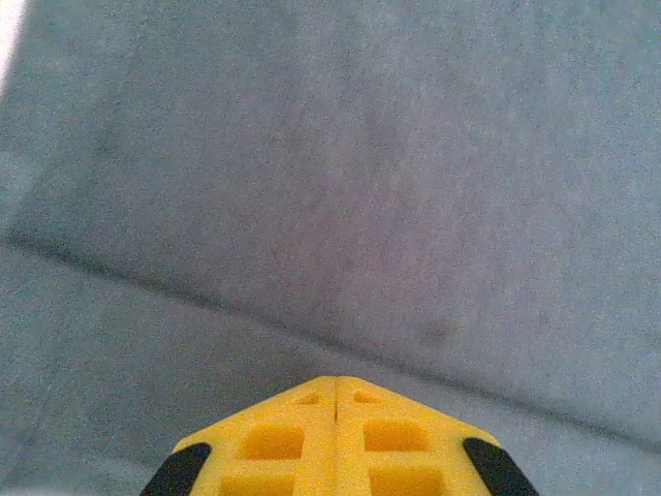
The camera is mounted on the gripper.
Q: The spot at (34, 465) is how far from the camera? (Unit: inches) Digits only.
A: 3.9
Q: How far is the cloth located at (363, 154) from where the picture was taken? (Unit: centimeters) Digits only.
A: 10.4
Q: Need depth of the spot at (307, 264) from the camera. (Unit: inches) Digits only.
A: 4.1
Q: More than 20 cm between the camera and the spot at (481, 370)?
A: no
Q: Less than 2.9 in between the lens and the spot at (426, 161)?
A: no
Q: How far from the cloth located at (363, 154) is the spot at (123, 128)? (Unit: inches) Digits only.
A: 2.3
